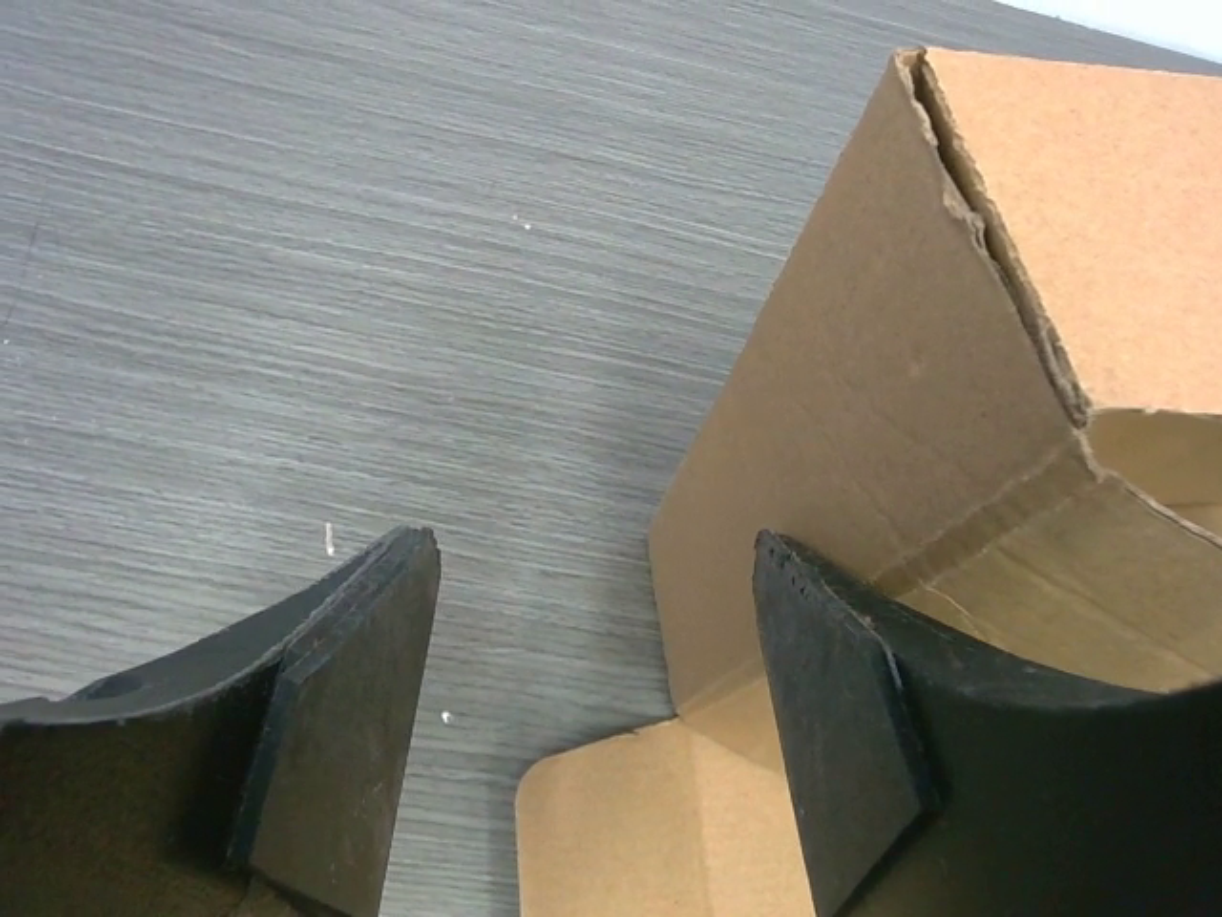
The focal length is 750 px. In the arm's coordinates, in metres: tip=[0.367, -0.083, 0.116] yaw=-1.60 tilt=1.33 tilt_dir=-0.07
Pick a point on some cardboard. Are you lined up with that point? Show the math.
Cardboard: pixel (969, 402)
Where the gripper would land if it went straight down: (545, 654)
Offset right in the image ≈ 0.037 m
Offset up in the image ≈ -0.001 m
Image right, in the arm's axes = (cos(yaw), sin(yaw)) = (cos(-1.60), sin(-1.60)) = (-0.029, -1.000)
Image up, in the arm's axes = (-sin(yaw), cos(yaw)) = (1.000, -0.029)
Move = offset right × image right + offset up × image up = 0.037 × (-0.029, -1.000) + (-0.001) × (1.000, -0.029) = (-0.002, -0.037) m
New position = tip + move = (0.367, -0.083) + (-0.002, -0.037) = (0.365, -0.120) m
Distance to move = √((-0.002)² + (-0.037)²) = 0.037 m
Lined up (within 0.02 m)? 0.037 ≥ 0.02, so no
